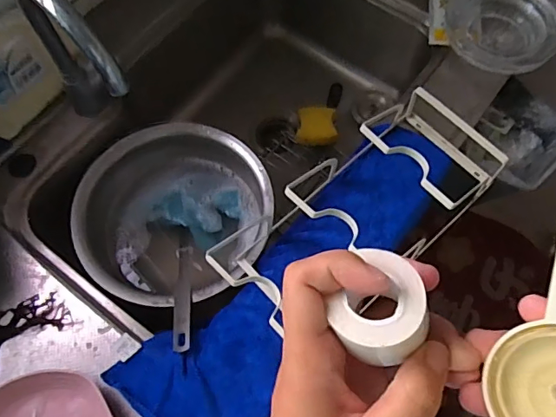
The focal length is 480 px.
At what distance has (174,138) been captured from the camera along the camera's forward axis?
32.51 inches

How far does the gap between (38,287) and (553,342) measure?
606 mm

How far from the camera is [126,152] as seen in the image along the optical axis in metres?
0.777

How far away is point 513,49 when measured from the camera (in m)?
0.772

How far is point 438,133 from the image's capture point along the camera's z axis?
2.338 feet

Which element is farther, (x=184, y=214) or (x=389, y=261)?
(x=184, y=214)

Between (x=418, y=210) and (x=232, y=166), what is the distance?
1.071 ft

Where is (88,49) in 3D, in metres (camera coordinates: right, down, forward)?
(-0.188, -0.158, 0.484)

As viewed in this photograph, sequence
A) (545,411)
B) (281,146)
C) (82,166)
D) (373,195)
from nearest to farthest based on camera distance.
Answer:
(545,411) → (373,195) → (82,166) → (281,146)

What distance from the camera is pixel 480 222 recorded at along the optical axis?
4.975ft

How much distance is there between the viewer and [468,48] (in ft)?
2.433

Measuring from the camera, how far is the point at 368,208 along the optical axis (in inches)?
26.45

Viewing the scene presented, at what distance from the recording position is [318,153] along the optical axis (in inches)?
37.16

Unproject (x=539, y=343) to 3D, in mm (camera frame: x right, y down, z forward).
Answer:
(116, 60, 213)

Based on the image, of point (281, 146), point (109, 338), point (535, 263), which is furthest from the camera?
point (535, 263)

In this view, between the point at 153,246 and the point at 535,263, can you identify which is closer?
the point at 153,246

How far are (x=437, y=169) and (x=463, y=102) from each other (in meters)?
0.122

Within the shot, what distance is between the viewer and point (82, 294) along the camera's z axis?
64.4 centimetres

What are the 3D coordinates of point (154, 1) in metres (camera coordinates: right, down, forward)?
(-0.218, -0.367, 0.858)

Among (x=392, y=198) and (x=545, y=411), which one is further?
(x=392, y=198)

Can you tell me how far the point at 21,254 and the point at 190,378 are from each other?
11.54 inches

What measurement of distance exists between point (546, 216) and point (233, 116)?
101.7 cm

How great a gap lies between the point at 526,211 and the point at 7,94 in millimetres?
1386
